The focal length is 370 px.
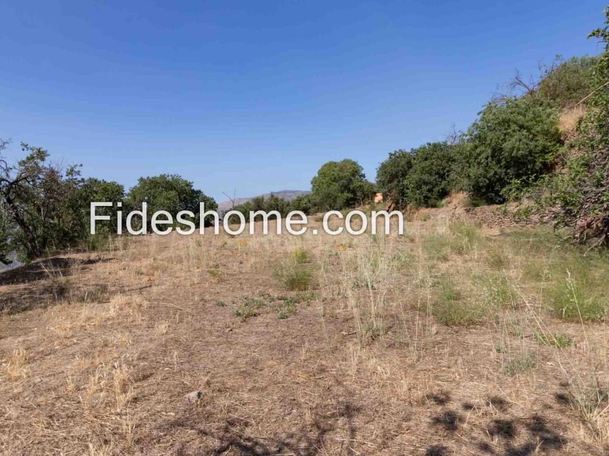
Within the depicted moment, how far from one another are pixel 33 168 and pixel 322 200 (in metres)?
14.3

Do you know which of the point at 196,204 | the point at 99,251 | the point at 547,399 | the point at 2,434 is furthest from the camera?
the point at 196,204

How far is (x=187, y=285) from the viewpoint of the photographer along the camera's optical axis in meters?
5.69

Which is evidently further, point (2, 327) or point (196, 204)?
point (196, 204)

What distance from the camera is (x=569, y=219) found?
20.2 ft

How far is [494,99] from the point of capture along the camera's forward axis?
1283cm

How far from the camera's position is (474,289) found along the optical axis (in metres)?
4.97

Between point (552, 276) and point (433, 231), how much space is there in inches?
174

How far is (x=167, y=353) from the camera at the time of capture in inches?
129

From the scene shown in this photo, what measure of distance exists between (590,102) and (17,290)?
372 inches

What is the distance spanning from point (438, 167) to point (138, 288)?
12037 mm

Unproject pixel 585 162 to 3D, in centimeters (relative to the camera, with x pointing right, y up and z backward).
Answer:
(411, 98, -592)

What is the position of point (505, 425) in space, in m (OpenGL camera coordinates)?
(1.20, -1.19, -2.41)

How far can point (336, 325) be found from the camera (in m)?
4.09

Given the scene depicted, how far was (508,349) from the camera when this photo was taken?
3.34 meters

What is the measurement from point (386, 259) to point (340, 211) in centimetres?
1174

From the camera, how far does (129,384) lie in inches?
105

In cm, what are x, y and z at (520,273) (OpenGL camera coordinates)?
(294, -62, -546)

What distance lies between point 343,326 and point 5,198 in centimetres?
933

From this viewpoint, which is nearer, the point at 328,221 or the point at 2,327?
the point at 2,327

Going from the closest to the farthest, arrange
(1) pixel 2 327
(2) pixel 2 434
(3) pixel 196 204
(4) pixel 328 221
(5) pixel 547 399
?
1. (2) pixel 2 434
2. (5) pixel 547 399
3. (1) pixel 2 327
4. (4) pixel 328 221
5. (3) pixel 196 204

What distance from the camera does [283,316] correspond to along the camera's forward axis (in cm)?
432

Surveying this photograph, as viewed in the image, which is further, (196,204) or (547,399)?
(196,204)
